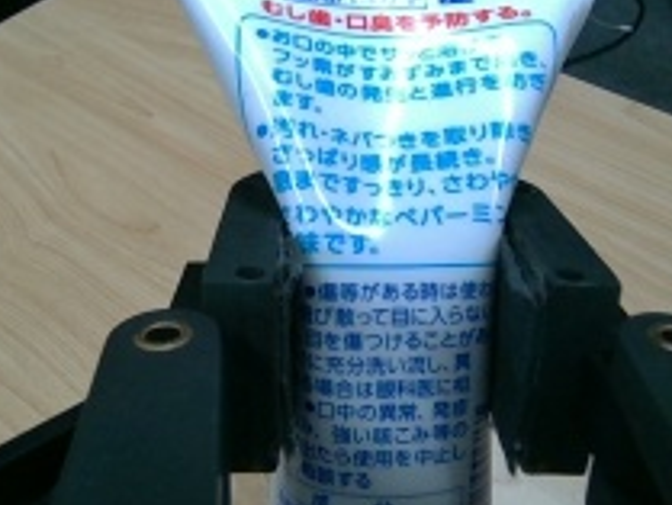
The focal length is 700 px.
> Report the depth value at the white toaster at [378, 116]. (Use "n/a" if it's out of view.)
n/a
